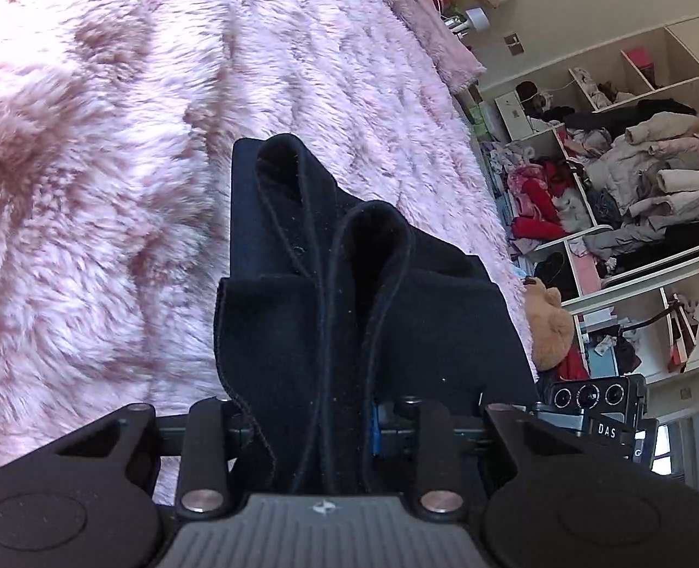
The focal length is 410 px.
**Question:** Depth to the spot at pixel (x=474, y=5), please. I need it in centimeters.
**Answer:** 173.0 centimetres

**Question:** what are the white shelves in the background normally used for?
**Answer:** they're used for storing things like clothes and other belongings.

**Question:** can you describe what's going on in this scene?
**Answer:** a black gripper is at the bottom of the view, with a folded dark cloth item between its jaws, over a pink bed cover. off to the right there are open white shelves stuffed with messy piles of clothes. the whole view is tilted, so the room looks slanted.

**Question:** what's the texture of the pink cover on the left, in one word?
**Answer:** fluffy

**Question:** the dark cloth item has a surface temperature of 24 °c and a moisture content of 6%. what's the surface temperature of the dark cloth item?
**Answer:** its surface temperature is 24 °c.

